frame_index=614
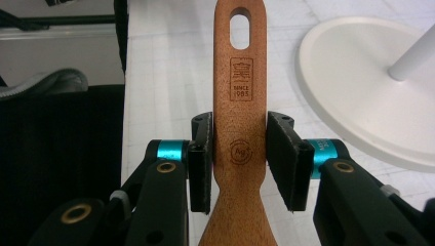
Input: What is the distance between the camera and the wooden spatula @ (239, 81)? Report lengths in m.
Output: 0.099
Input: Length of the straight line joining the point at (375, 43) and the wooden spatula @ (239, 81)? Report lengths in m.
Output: 0.255
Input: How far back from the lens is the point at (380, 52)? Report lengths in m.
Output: 0.255
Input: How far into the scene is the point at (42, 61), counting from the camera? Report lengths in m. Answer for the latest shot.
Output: 1.078
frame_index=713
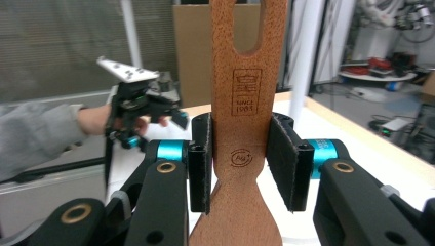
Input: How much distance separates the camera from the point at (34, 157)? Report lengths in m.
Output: 0.374
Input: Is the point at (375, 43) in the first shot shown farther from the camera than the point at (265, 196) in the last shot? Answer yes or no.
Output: No.
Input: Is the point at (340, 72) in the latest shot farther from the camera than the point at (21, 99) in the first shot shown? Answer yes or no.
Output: Yes.
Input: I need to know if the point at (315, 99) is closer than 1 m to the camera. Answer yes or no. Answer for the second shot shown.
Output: No.
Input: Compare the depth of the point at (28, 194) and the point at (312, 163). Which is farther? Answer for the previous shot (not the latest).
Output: point at (28, 194)
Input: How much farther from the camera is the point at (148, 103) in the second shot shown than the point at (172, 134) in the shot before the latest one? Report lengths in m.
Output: 0.216
